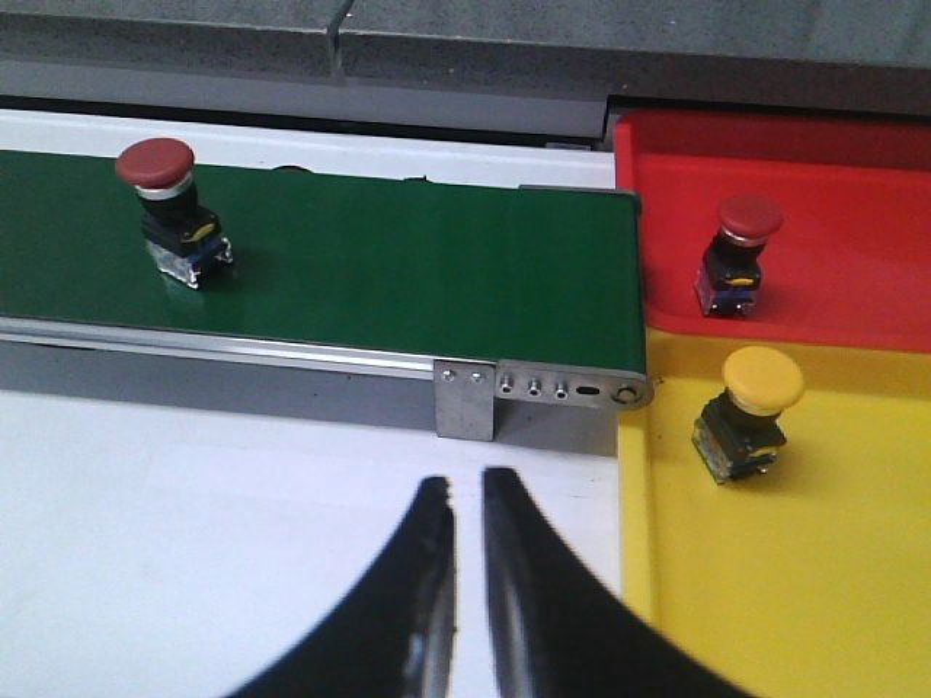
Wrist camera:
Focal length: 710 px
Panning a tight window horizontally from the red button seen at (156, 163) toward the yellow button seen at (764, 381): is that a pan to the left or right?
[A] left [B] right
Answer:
B
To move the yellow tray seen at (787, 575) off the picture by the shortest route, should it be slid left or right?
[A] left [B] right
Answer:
B
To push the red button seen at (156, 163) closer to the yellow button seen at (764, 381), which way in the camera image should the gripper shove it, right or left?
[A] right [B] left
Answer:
A
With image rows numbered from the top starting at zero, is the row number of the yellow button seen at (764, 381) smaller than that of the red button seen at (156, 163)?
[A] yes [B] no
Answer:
B
